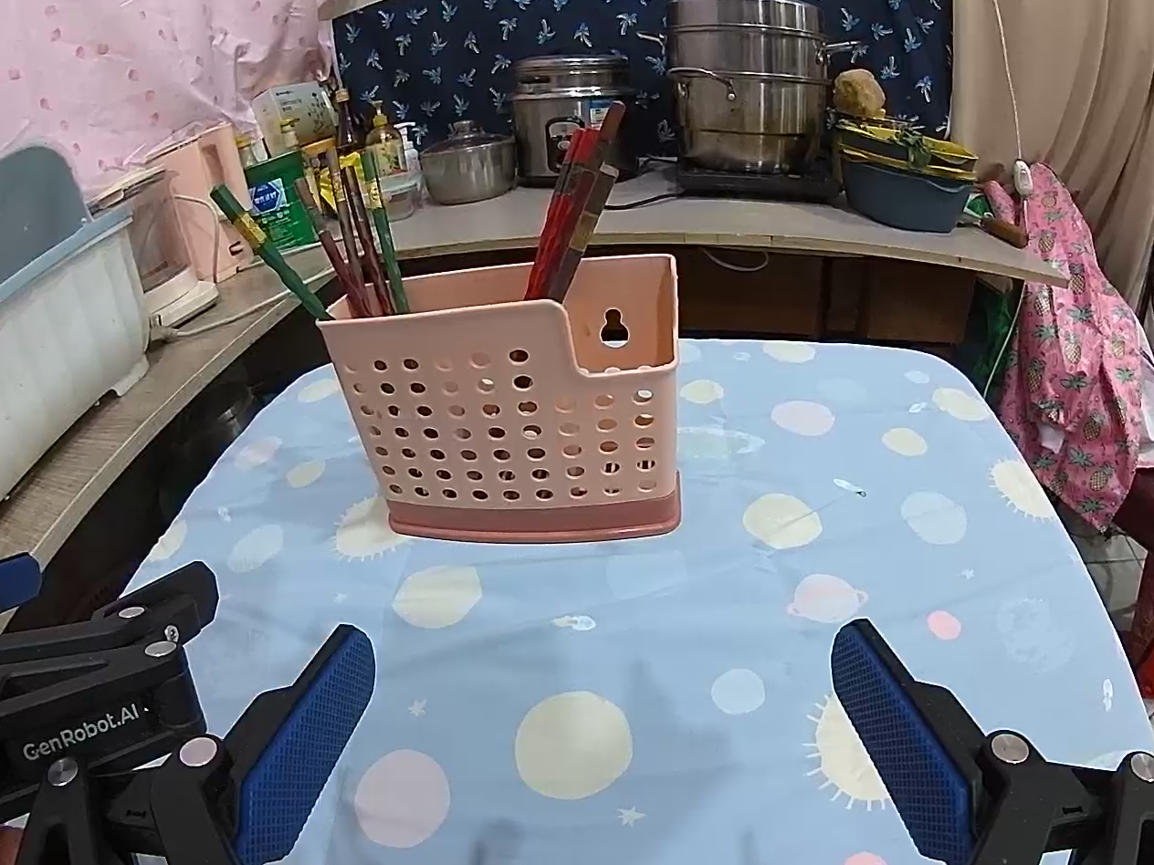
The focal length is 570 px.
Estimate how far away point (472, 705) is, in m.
0.248
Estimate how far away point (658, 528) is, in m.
0.327
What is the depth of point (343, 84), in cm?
106.2
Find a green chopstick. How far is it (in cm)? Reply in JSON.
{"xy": [252, 233], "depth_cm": 21.4}
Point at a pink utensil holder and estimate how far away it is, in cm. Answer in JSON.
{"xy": [506, 418], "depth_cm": 28.1}
